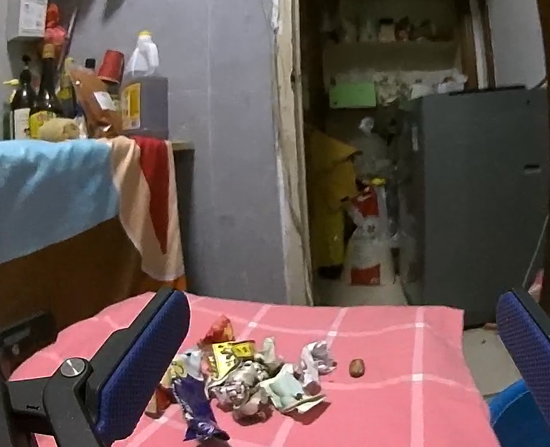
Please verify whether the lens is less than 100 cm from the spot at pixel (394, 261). No
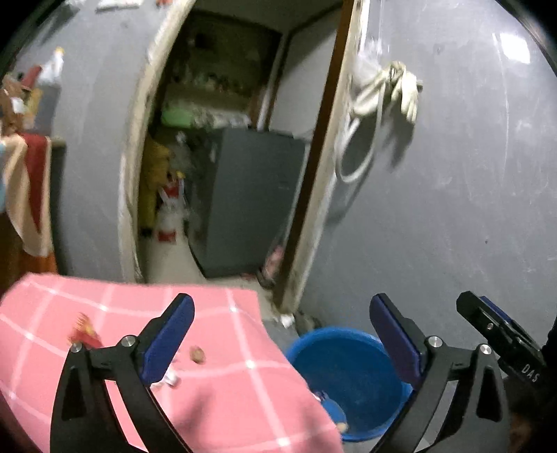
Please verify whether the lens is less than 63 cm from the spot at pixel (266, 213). No
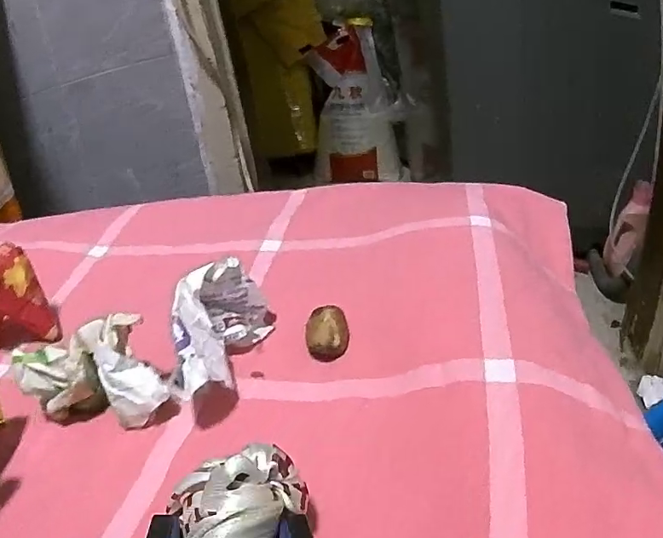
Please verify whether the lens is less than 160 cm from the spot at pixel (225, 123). Yes
